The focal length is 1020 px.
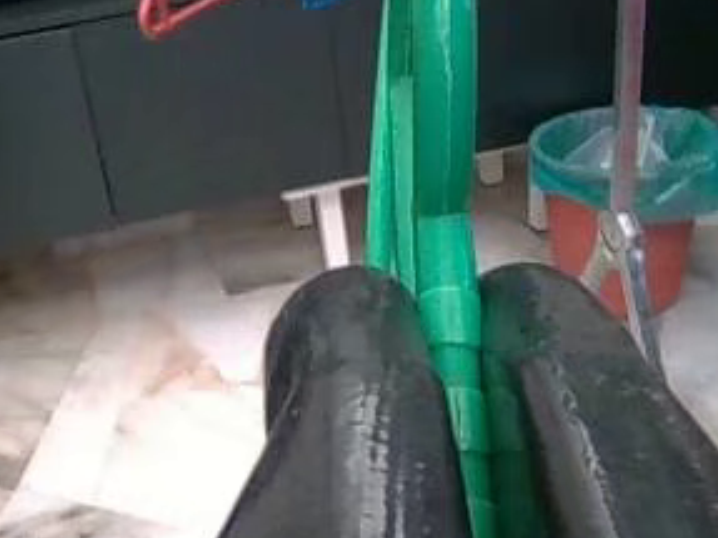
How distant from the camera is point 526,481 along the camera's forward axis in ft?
0.23

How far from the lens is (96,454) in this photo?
4.493 feet

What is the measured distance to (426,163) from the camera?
9.8 cm

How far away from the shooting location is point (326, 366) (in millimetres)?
75

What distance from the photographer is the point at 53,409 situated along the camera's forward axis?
1.48 m

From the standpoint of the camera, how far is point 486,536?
0.245 ft

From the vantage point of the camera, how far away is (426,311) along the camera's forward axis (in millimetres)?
90

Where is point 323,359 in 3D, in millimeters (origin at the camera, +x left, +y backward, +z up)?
(3, -77, -7)

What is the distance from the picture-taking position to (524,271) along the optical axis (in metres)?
0.09

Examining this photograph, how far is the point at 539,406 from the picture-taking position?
0.07 m
